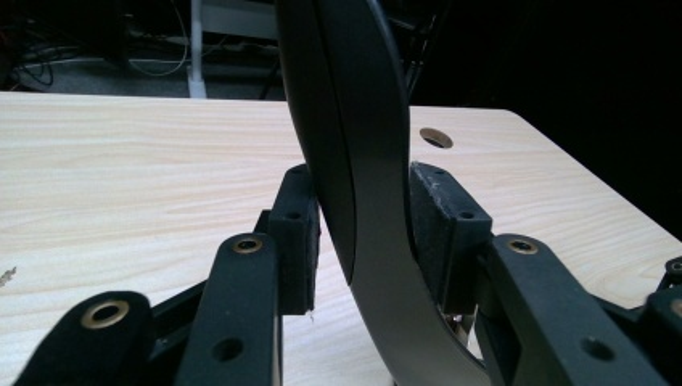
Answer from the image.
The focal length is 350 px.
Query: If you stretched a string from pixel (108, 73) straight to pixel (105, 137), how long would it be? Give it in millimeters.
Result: 1457mm.
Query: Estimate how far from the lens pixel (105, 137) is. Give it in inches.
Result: 12.5in.
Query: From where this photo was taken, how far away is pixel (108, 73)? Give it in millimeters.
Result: 1469mm.
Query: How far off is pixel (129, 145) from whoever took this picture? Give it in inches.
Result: 12.6in.
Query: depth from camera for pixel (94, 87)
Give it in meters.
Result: 1.375m.
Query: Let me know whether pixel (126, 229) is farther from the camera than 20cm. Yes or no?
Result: Yes.
